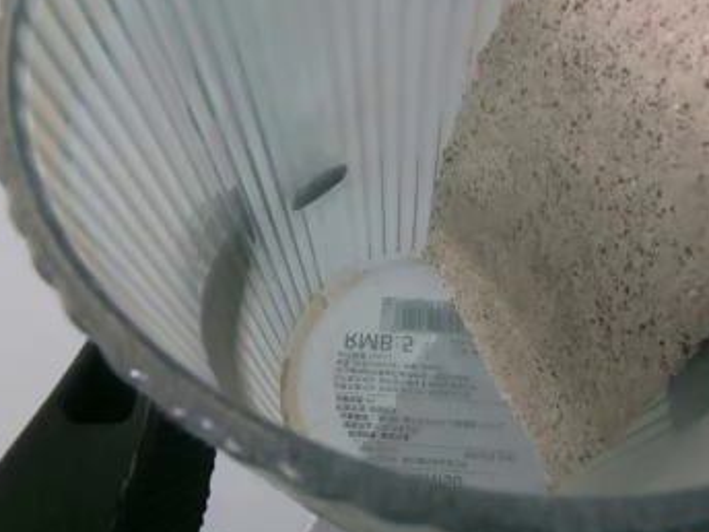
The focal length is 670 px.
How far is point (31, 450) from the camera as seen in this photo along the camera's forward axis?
0.265 feet

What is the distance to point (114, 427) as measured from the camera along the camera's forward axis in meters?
0.083

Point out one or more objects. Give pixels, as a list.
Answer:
- powder (685, 149)
- cup (231, 188)

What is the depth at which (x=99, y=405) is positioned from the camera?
0.088m

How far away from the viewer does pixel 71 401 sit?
0.284 feet
